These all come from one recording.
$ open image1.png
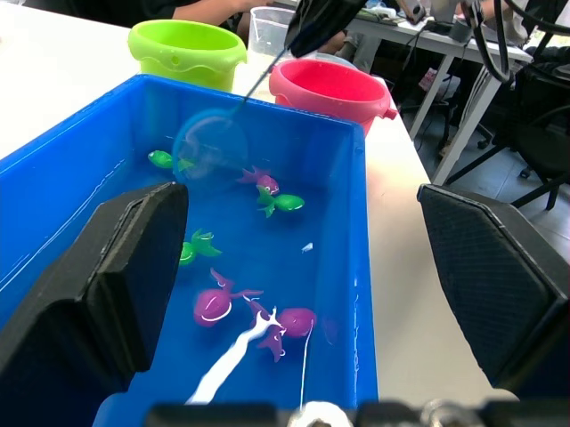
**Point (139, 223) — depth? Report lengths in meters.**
about 0.066 m

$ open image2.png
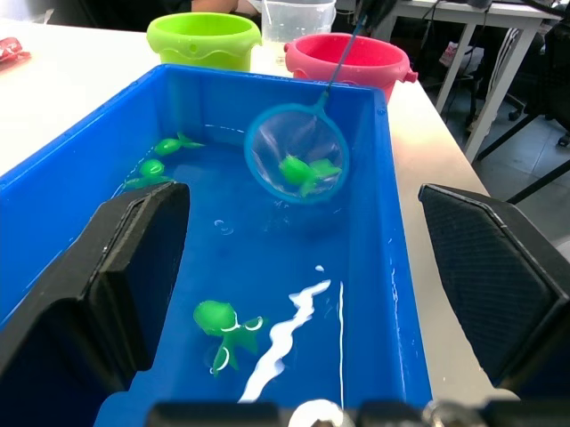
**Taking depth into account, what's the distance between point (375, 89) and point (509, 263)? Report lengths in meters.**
about 0.228 m

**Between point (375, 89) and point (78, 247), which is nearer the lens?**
point (78, 247)

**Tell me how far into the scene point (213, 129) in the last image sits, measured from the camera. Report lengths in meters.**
about 0.317 m

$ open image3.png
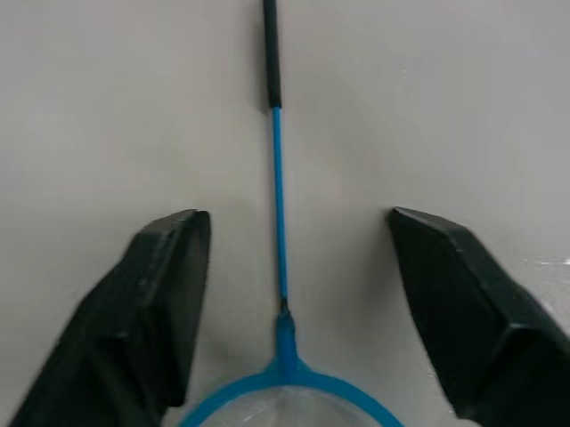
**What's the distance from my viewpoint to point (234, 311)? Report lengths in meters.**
about 0.099 m

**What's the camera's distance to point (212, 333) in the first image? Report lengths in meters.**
about 0.186 m

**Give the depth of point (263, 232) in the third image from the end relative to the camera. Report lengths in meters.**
about 0.259 m

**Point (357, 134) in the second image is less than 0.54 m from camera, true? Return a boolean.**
true

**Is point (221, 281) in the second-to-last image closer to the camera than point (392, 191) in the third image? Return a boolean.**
false

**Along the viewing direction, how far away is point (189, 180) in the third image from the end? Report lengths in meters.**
about 0.283 m

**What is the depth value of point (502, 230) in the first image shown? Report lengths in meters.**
about 0.067 m

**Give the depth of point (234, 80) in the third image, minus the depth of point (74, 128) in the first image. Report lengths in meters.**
-0.111 m

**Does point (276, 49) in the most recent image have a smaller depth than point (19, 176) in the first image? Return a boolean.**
true

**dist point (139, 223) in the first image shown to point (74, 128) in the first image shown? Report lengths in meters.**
about 0.184 m

